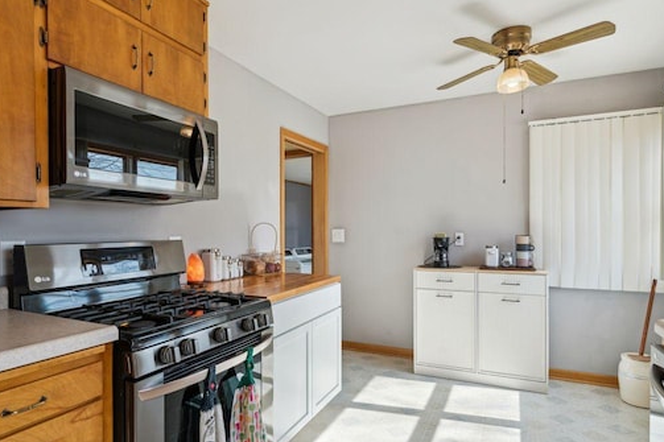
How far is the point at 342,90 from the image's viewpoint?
3.62 m

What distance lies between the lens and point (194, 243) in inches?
101

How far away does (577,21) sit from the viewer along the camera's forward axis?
8.08ft

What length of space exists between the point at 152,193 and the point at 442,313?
2.57m

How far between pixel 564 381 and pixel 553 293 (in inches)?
28.4

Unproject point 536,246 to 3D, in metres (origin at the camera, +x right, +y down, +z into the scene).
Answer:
(1.73, 0.21, 3.54)

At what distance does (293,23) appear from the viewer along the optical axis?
2423 millimetres

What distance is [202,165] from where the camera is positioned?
2.01m

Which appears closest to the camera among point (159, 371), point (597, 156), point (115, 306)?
point (159, 371)

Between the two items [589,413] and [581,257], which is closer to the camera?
[589,413]

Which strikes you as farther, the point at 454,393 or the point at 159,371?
the point at 454,393

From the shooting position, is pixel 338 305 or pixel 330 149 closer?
pixel 338 305

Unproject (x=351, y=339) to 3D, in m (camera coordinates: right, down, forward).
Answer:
(0.20, 1.25, 4.32)

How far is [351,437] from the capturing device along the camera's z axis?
2.47m

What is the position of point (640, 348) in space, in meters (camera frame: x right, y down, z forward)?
(2.28, 0.95, 3.10)

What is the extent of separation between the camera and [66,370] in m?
1.16

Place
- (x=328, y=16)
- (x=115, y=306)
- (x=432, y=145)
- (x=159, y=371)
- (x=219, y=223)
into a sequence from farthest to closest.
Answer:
(x=432, y=145)
(x=219, y=223)
(x=328, y=16)
(x=115, y=306)
(x=159, y=371)

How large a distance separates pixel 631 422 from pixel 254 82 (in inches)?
138

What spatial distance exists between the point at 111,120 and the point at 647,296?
3869 mm

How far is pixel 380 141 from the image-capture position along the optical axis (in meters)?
4.22

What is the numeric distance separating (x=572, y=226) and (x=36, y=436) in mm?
3658

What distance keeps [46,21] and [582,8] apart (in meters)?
2.58

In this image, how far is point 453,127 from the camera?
3905mm
